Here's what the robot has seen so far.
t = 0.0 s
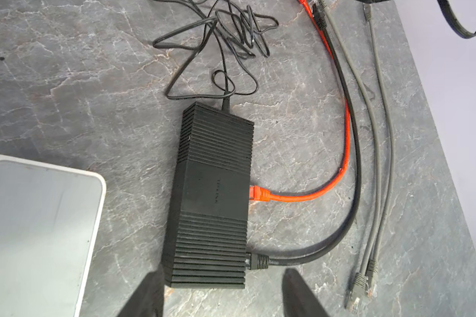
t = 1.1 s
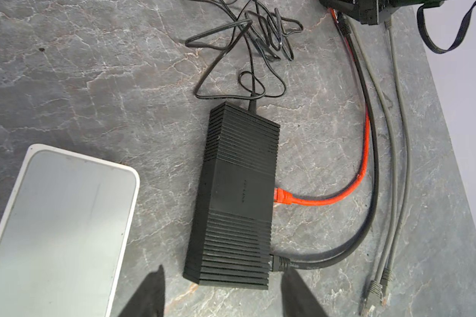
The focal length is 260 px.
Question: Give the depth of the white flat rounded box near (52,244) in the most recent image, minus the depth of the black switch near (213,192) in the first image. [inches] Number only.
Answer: -2.5

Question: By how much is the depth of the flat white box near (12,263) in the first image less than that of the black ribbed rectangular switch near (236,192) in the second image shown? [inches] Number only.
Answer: 2.7

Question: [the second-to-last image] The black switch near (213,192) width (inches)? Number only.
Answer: 2.7

